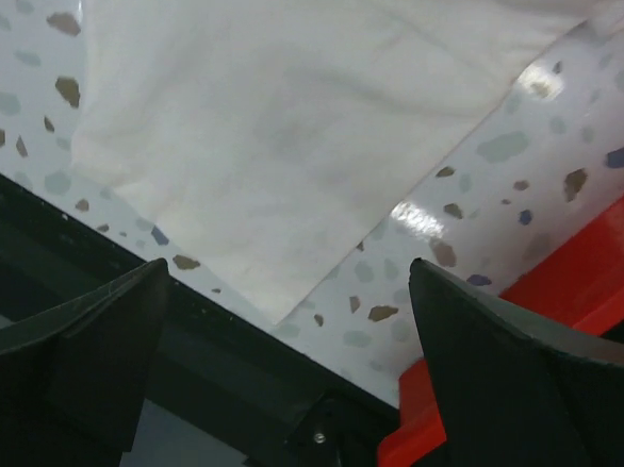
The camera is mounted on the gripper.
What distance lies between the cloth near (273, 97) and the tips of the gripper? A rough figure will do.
13 cm

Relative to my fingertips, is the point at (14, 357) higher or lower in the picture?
lower

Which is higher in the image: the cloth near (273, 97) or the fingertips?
the cloth near (273, 97)

